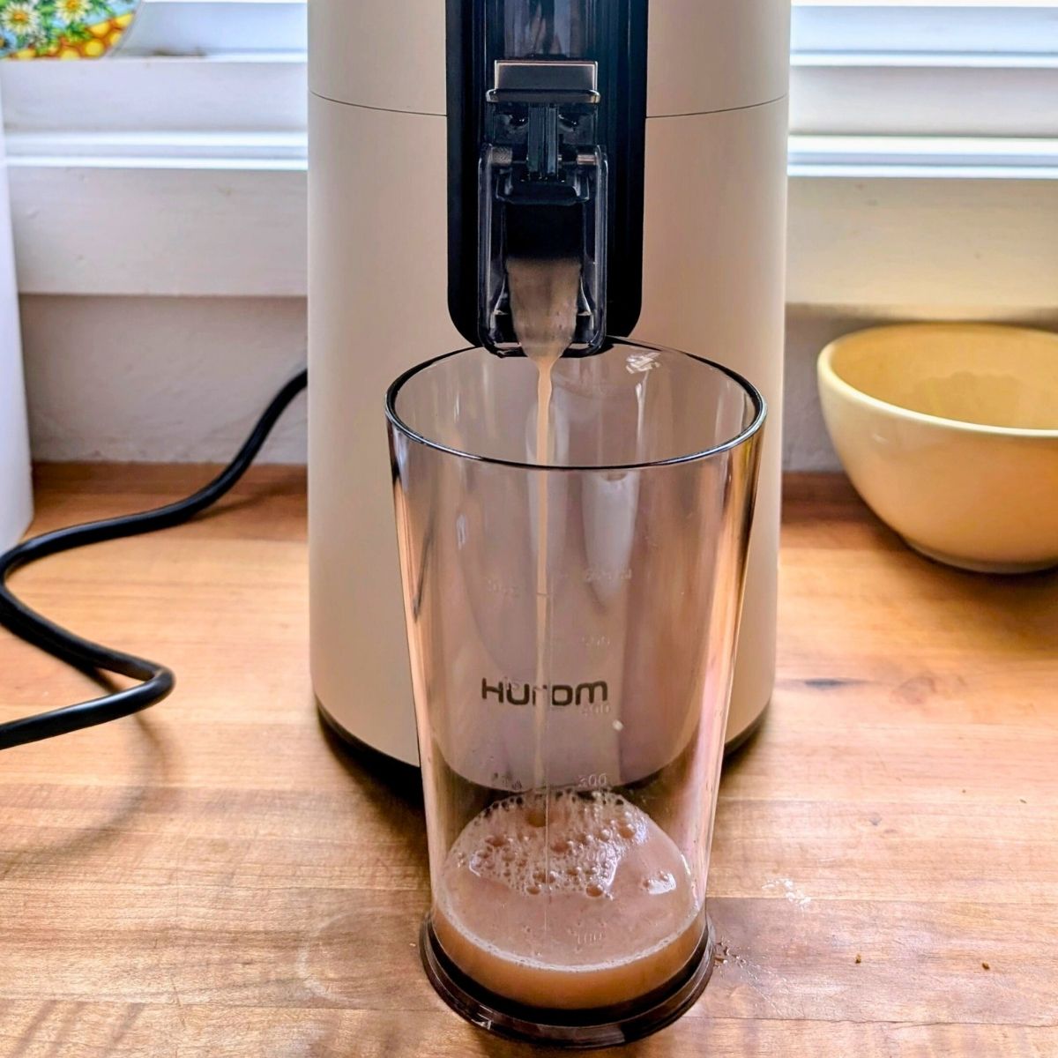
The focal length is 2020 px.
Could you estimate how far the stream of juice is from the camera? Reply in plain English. The scene depth at the stream of juice is 52.0 centimeters.
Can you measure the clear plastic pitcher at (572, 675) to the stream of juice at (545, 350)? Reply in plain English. The stream of juice at (545, 350) lies at a distance from the clear plastic pitcher at (572, 675) of about 8.8 centimeters.
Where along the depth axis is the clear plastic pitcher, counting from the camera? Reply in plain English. From the viewpoint of this photo, the clear plastic pitcher is 53.9 centimeters away.
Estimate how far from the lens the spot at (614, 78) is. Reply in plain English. By my estimate, the spot at (614, 78) is 51.6 centimeters from the camera.
